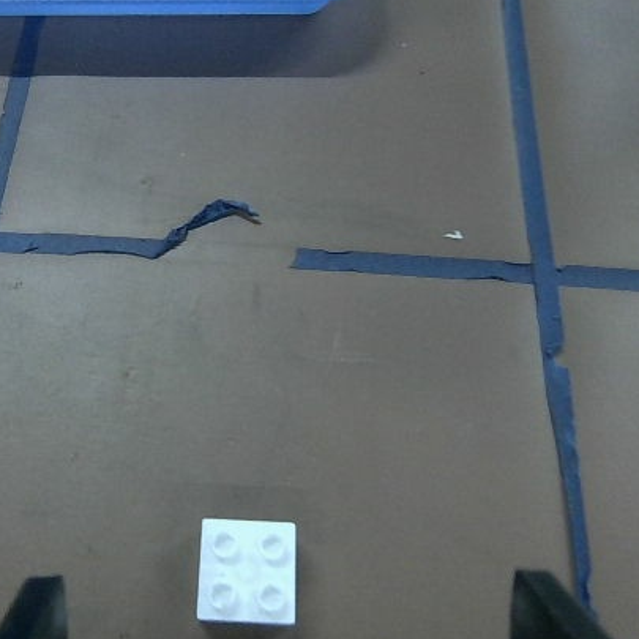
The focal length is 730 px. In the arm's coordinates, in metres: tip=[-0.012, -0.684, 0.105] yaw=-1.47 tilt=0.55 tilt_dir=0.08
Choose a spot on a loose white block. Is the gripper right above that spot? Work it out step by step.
Loose white block: at (248, 570)
Spot straight below the gripper: (270, 623)
Offset right in the image: about -0.007 m
Offset up in the image: about 0.017 m
Image right, in the arm's axes = (cos(yaw), sin(yaw)) = (cos(-1.47), sin(-1.47)) = (0.101, -0.995)
Image up, in the arm's axes = (-sin(yaw), cos(yaw)) = (0.995, 0.101)
Move = offset right * image right + offset up * image up = -0.007 * (0.101, -0.995) + 0.017 * (0.995, 0.101) = (0.016, 0.009) m
New position = tip + move = (-0.012, -0.684) + (0.016, 0.009) = (0.004, -0.675) m
Distance to move = sqrt(0.016^2 + 0.009^2) = 0.018 m
Lined up (within 0.02 m)? 0.018 < 0.02, so yes
